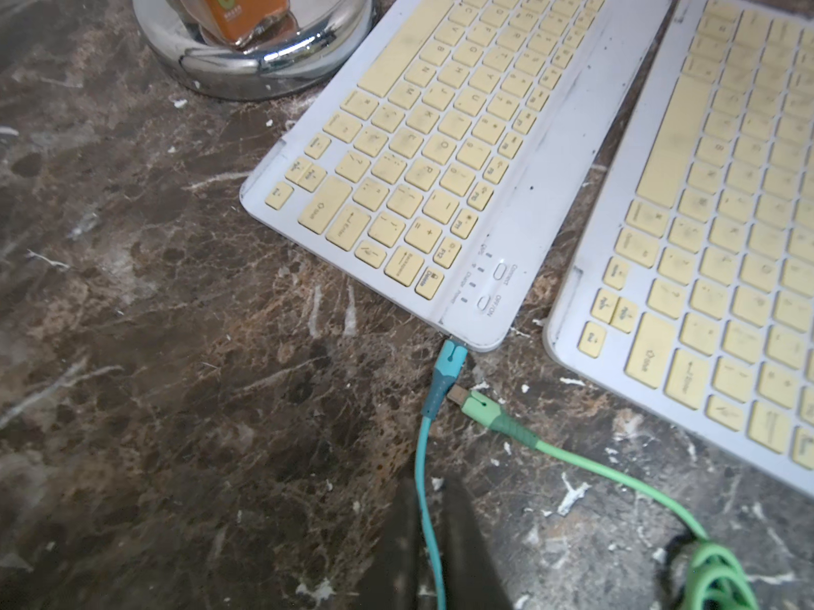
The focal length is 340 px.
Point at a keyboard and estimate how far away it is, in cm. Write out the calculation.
Position in the image: (418, 181)
Endpoints: (346, 63), (582, 181)
Size in the image = sqrt((582 - 346)**2 + (181 - 63)**2) = 264 px
Real size ~ 14.7 cm
Depth = focal length * real size / size in the image = 340 * 14.7 / 264 = 18.9 cm
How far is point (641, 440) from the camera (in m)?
0.142
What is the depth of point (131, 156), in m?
0.189
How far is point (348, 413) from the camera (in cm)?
14.7
